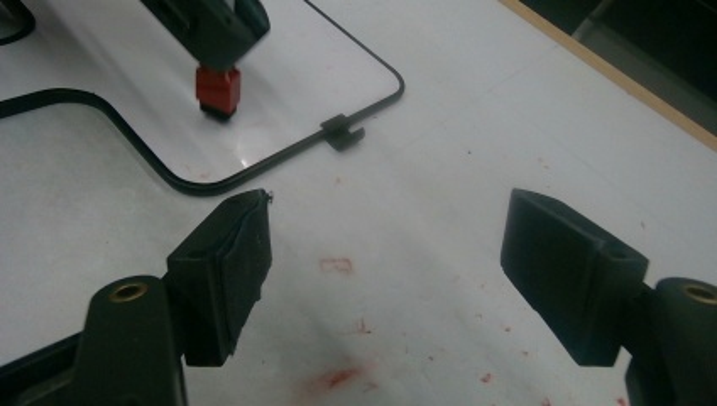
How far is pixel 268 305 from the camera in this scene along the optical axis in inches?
5.48

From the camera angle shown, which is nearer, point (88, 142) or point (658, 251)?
point (88, 142)

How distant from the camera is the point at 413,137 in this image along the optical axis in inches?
8.63

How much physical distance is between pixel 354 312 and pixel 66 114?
15.1 centimetres

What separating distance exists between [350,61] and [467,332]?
177mm

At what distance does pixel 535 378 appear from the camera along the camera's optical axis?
0.503 ft

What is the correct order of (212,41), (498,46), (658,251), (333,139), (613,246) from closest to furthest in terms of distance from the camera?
(613,246), (212,41), (333,139), (658,251), (498,46)

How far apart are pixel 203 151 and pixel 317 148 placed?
55mm

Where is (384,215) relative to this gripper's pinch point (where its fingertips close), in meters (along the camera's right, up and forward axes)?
(0.004, 0.000, 0.067)

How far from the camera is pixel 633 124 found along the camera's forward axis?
31.2 cm

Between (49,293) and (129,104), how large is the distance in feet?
0.298

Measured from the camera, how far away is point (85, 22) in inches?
7.51

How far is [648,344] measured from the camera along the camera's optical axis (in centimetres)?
6.1

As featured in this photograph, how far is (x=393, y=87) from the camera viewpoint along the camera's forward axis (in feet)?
0.784

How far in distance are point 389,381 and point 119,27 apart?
0.221 meters

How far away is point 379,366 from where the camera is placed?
138 mm

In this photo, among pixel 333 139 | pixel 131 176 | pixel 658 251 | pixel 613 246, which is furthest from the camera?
pixel 658 251

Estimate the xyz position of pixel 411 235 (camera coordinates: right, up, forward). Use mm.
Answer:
(26, -16, 177)

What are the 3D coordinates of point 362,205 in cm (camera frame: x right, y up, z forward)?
(0.2, -0.1, 17.9)

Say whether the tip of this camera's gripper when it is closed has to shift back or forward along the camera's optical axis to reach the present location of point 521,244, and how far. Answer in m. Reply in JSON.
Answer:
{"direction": "back", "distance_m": 0.020}

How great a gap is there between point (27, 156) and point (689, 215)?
1.252ft

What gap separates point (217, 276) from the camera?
6.8 cm

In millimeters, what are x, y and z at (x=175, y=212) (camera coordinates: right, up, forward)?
(-74, -4, 149)

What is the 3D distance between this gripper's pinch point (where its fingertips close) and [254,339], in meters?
0.065

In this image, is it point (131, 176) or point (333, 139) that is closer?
point (131, 176)

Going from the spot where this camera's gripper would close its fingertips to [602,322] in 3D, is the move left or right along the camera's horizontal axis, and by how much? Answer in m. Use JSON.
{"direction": "right", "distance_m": 0.038}

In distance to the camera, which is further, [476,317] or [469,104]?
[469,104]
